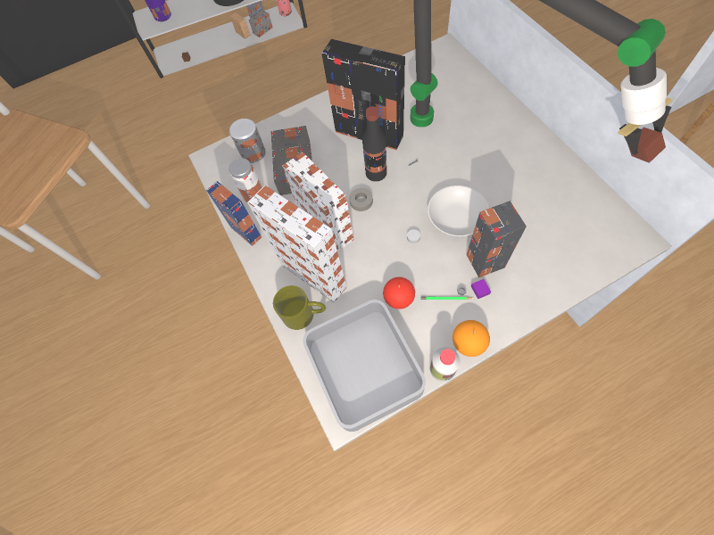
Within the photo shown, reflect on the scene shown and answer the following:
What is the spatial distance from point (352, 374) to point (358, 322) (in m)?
0.125

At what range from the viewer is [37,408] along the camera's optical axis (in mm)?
1646

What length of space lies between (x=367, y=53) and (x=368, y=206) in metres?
0.371

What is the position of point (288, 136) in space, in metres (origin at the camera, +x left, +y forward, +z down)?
(0.191, 1.223, -0.366)

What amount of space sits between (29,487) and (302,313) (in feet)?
4.401

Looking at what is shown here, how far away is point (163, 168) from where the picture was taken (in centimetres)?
210.5

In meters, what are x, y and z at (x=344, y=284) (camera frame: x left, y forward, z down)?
(0.031, 1.057, 0.042)

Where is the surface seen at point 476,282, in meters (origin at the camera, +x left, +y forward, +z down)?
(-0.285, 1.044, 0.035)

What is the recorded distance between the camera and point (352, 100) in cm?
115.6

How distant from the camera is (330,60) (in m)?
1.066

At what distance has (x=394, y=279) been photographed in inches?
39.91

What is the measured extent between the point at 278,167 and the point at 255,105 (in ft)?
4.040

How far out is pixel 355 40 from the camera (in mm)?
2383

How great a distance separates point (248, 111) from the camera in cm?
222.2

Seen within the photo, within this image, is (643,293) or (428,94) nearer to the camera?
(428,94)

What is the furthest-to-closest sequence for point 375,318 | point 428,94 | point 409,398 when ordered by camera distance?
point 428,94
point 375,318
point 409,398

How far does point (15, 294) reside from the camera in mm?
1868

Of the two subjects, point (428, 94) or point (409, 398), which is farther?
point (428, 94)

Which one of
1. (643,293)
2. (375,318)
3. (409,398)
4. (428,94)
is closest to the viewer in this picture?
(409,398)

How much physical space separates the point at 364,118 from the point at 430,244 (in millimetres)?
397

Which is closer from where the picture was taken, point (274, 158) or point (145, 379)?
point (274, 158)

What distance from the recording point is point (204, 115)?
223.3cm

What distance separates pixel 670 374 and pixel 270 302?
55.13 inches
